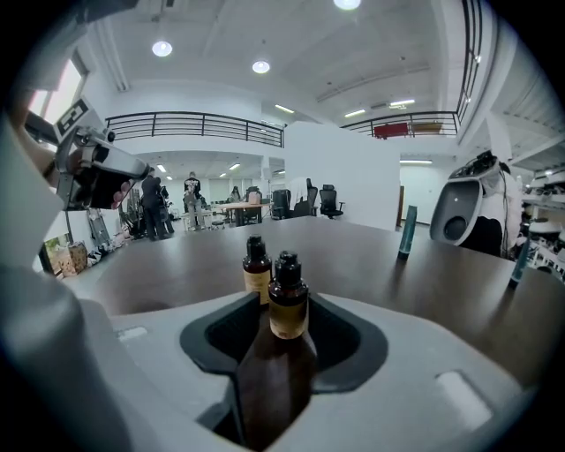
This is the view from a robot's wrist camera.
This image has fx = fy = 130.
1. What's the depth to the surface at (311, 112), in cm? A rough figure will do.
534 cm
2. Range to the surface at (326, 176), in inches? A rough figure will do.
142 in
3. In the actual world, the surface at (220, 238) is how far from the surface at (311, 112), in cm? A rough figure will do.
781 cm
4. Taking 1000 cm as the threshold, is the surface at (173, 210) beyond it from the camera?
No
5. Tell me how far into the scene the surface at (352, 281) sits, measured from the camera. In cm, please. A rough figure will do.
18 cm
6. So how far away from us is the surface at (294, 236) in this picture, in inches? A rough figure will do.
15 in
